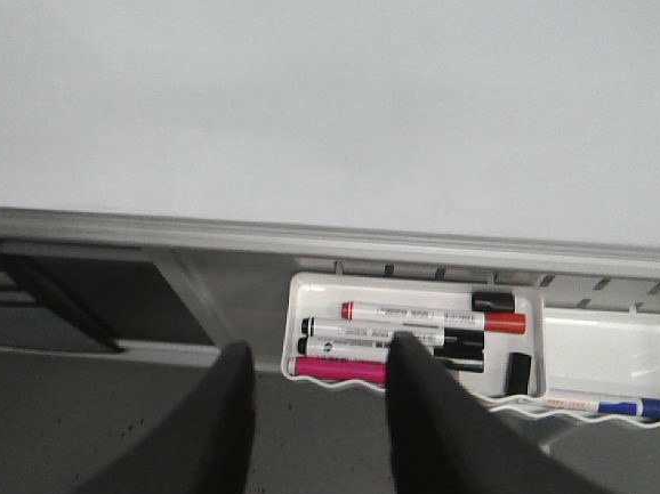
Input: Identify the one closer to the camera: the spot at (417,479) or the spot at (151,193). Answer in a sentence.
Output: Of the spot at (151,193) and the spot at (417,479), the one nearer the lens is the spot at (417,479).
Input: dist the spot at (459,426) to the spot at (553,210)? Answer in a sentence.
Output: Between the spot at (459,426) and the spot at (553,210), the distance is 23.7 cm.
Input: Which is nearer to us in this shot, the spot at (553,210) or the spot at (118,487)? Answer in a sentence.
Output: Between the spot at (553,210) and the spot at (118,487), the one closer to the camera is the spot at (118,487).
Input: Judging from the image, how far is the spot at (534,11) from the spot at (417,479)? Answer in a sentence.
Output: Taking depth into account, the spot at (534,11) and the spot at (417,479) are 21.9 cm apart.
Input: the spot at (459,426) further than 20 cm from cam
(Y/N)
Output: N.
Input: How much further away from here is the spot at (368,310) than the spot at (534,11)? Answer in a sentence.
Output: With the spot at (534,11) set to zero depth, the spot at (368,310) sits at 20.7 cm.
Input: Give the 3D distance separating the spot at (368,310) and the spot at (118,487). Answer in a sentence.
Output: Measured in 3D, the distance from the spot at (368,310) to the spot at (118,487) is 38.8 cm.
